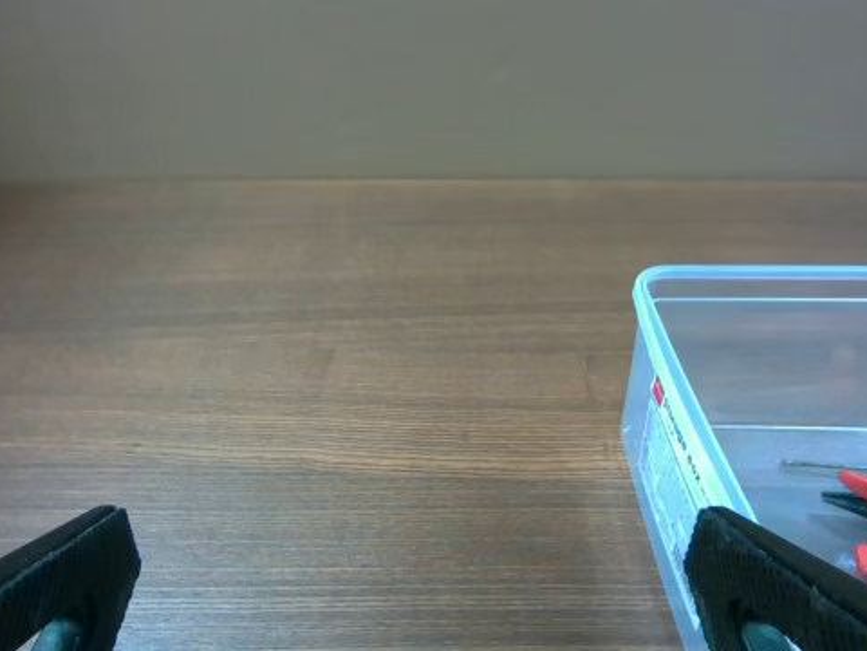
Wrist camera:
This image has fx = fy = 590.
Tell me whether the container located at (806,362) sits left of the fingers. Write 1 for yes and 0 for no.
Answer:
0
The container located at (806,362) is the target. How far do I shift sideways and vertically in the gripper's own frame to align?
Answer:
right 7.8 in, down 2.9 in
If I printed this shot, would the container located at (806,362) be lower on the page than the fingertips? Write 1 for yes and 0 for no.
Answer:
0
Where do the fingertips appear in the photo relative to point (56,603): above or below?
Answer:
above
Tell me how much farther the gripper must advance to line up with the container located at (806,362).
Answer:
7.4 in
